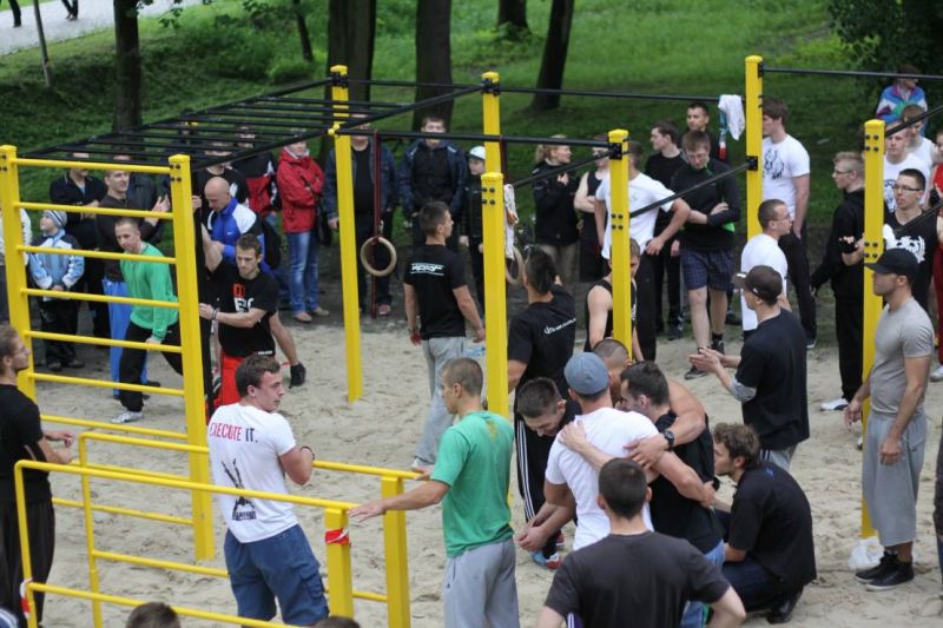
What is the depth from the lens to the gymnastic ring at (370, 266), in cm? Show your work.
Edge pixels: (378, 235), (378, 277)
True size parallel to the image plane ≈ 29.1 cm
Apparent size = 277 - 235 = 42 px
Focal length ≈ 2160 px
Distance = focal length · true size / apparent size = 2160 · 29.1 / 42 = 1496.6 cm
